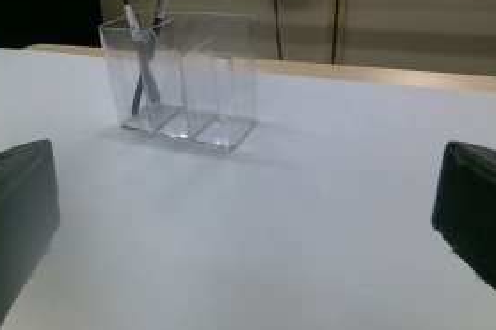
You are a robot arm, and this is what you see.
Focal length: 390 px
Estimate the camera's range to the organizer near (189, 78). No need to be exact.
31 centimetres
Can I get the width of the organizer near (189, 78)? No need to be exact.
14 centimetres
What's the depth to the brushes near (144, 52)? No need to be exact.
32 centimetres
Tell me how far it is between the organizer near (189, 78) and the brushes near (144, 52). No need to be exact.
5 centimetres
